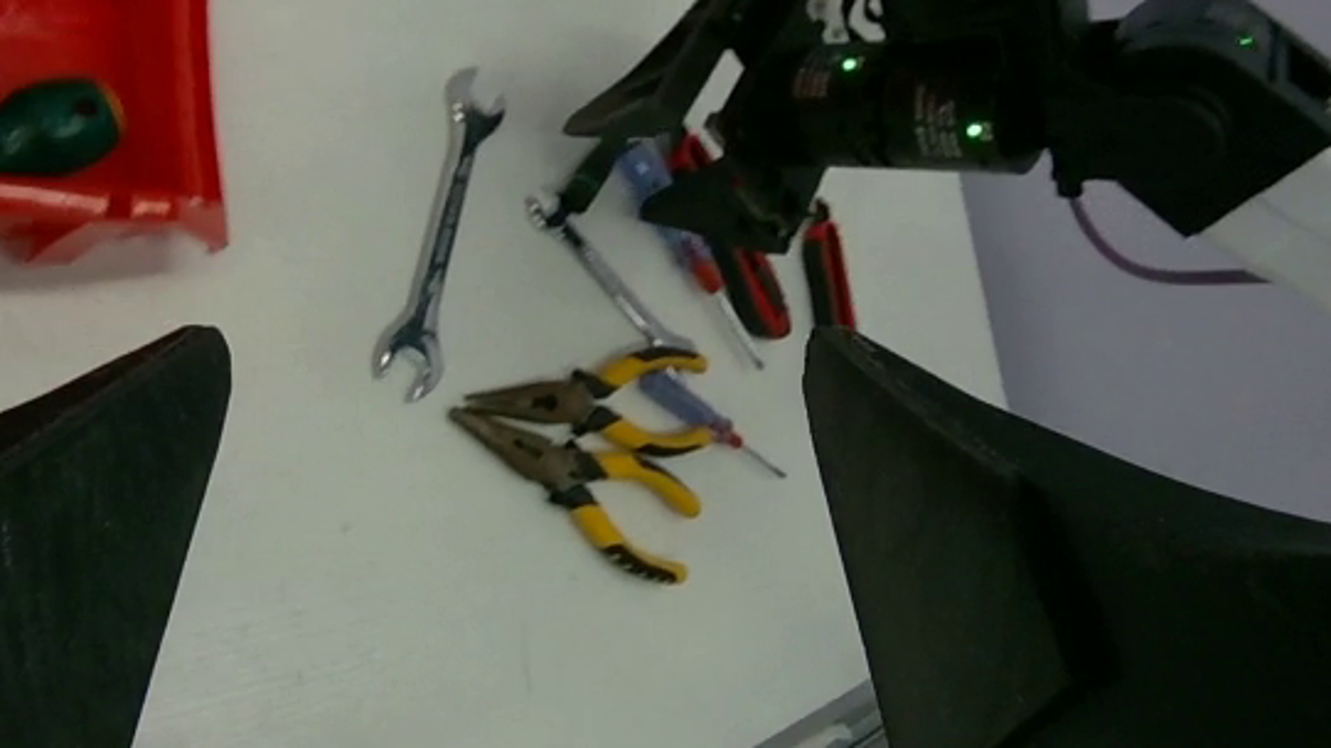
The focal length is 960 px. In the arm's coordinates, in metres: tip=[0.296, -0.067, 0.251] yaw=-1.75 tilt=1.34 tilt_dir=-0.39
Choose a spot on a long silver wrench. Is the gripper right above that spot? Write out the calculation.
Long silver wrench: pixel (439, 227)
Where the gripper would land: (45, 489)
Offset right in the picture ≈ 0.149 m
Offset up in the picture ≈ 0.133 m
Picture right, in the arm's axes = (cos(yaw), sin(yaw)) = (cos(-1.75), sin(-1.75)) = (-0.178, -0.984)
Picture up, in the arm's axes = (-sin(yaw), cos(yaw)) = (0.984, -0.178)
Move = offset right × picture right + offset up × picture up = 0.149 × (-0.178, -0.984) + 0.133 × (0.984, -0.178) = (0.104, -0.170) m
New position = tip + move = (0.296, -0.067) + (0.104, -0.170) = (0.400, -0.237) m
Distance to move = √(0.104² + (-0.170)²) = 0.199 m
Lined up (within 0.02 m)? 0.199 ≥ 0.02, so no
